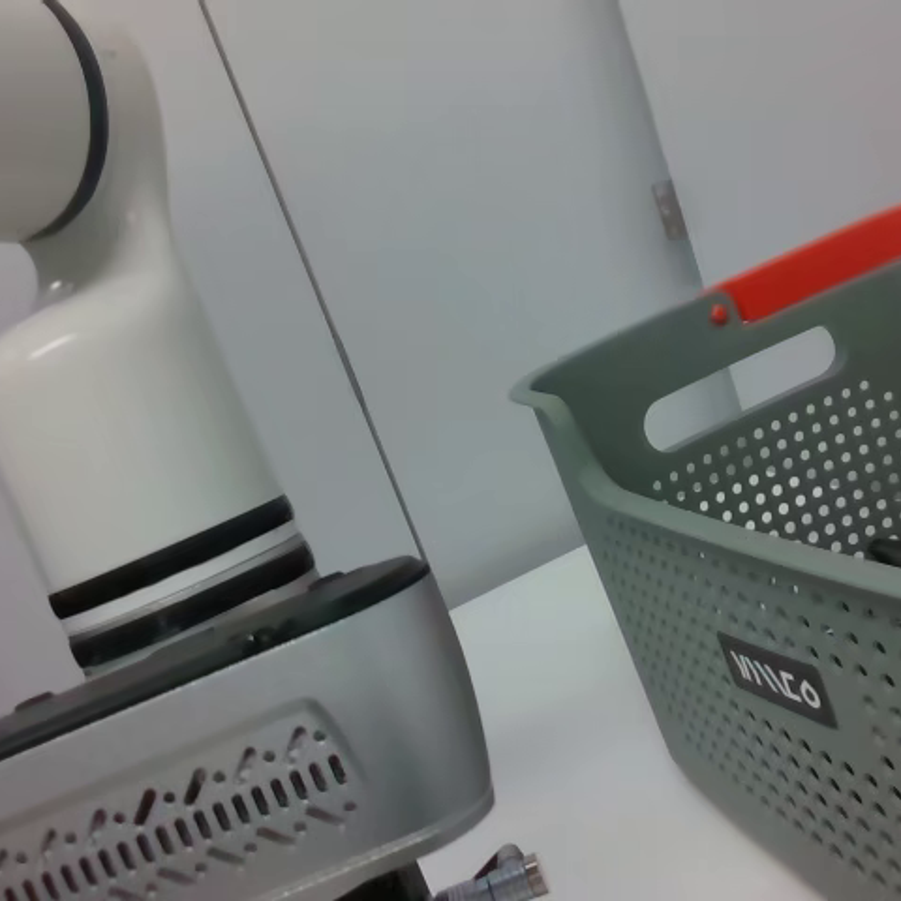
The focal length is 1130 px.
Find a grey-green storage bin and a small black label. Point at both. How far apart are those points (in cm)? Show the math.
Grey-green storage bin: at (843, 695), depth ~ 33.3 cm
Small black label: at (781, 680), depth ~ 36.4 cm
Offset in the image plane ~ 0.9 cm
Depth offset = 36.4 - 33.3 = 3.1 cm
Total distance = sqrt(offset in the image plane**2 + depth offset**2) = sqrt(0.9**2 + 3.1**2) = 3.2 cm
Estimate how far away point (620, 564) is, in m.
0.454
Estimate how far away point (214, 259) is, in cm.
74.3
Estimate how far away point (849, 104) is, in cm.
67.9
